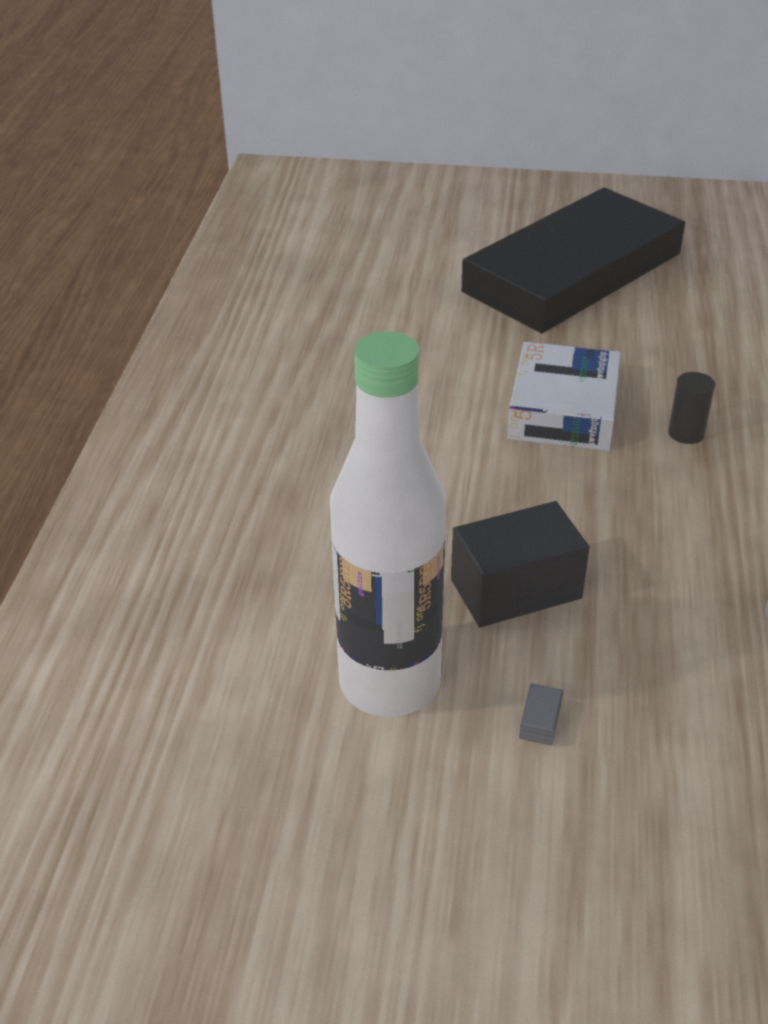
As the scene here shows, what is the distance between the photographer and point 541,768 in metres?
0.669

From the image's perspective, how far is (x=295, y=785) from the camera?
2.173 feet

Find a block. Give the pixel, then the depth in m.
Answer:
[541,714], 0.679 m

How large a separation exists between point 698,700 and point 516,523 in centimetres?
15.0

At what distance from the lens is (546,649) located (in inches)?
28.92

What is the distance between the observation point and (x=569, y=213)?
1.075m

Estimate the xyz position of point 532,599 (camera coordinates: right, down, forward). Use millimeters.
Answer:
(91, 54, 747)

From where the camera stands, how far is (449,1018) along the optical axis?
0.564 metres

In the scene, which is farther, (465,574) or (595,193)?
(595,193)

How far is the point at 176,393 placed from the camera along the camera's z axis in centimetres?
93.5

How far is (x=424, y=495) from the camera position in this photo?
0.605 m

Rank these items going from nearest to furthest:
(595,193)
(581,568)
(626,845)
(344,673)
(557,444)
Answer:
(626,845), (344,673), (581,568), (557,444), (595,193)

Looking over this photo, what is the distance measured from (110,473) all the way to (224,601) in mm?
158

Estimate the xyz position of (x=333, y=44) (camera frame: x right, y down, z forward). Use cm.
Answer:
(-4.8, -44.5, 115.9)

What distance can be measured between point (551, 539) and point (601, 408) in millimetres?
167

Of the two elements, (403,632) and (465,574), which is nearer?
(403,632)

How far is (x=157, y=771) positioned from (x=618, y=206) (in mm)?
674

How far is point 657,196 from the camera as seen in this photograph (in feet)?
3.832
